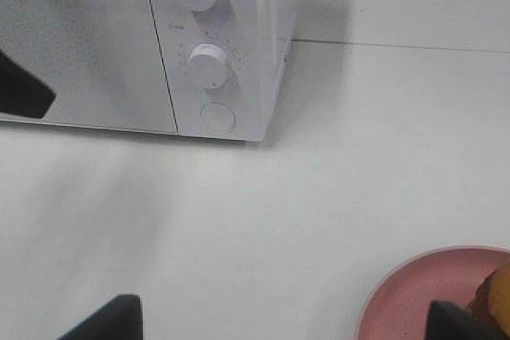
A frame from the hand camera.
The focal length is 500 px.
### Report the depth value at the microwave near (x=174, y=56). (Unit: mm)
Roughly 464 mm from the viewpoint.

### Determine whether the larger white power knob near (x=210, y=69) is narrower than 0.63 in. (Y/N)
N

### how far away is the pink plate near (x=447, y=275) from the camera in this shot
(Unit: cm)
Somewhere near 39.9 cm.

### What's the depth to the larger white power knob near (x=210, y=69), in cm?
Estimated at 45.2 cm.

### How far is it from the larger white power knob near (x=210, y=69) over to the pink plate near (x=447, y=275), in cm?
It comes to 26.8 cm.

